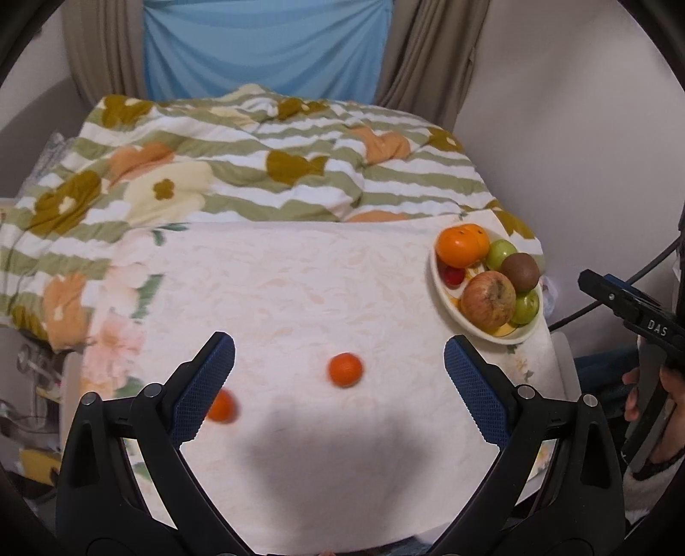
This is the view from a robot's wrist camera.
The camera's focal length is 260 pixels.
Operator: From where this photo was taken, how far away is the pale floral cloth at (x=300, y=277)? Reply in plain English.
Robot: The camera's distance to the pale floral cloth at (x=300, y=277) comes out to 31.7 cm.
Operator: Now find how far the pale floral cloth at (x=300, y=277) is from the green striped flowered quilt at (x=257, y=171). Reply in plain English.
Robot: The green striped flowered quilt at (x=257, y=171) and the pale floral cloth at (x=300, y=277) are 47.3 cm apart.
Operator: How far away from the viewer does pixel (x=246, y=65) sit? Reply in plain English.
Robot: The range from the camera to pixel (x=246, y=65) is 103.8 cm.
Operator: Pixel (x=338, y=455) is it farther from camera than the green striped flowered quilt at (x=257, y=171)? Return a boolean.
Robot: false
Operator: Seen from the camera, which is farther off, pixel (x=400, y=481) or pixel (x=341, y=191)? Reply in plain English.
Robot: Comparing how far pixel (x=400, y=481) and pixel (x=341, y=191) are from the camera, the farther is pixel (x=341, y=191).
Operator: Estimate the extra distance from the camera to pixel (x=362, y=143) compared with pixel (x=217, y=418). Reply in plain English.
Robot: Along the viewing axis, pixel (x=362, y=143) lies beyond pixel (x=217, y=418) by 60.5 cm.
